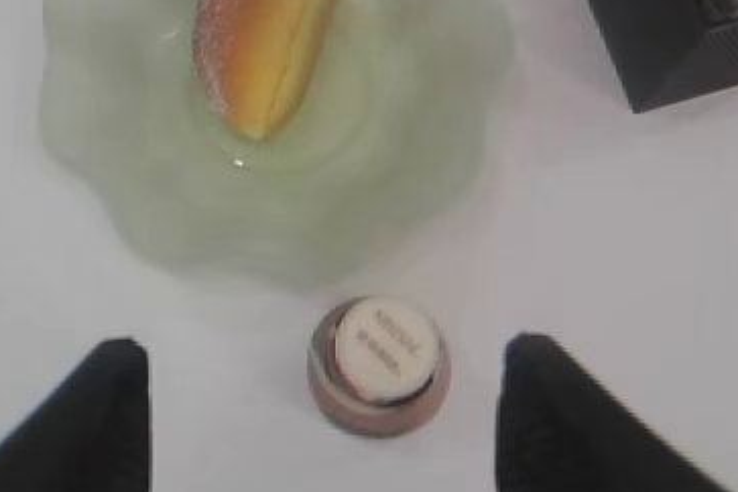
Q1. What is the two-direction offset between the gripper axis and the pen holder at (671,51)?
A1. right: 153 mm; down: 44 mm

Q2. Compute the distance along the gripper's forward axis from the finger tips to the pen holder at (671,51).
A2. 315 mm

